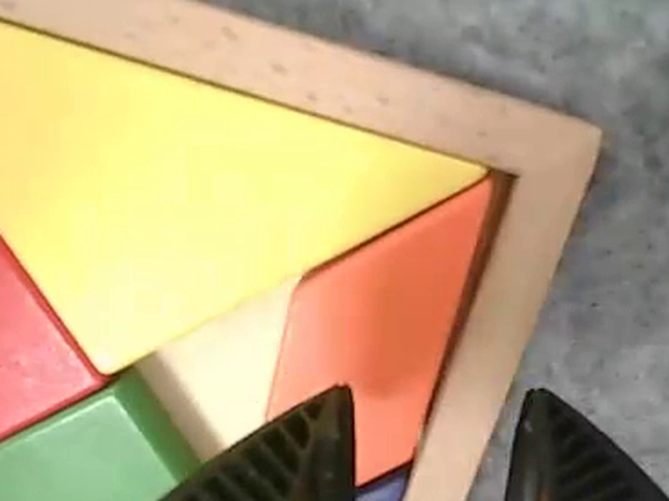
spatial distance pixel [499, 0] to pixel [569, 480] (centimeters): 7.0
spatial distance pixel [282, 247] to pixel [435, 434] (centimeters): 4.1
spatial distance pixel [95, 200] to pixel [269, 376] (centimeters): 4.2
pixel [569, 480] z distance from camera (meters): 0.103
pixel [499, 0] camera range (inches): 4.9
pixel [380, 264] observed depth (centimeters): 13.1
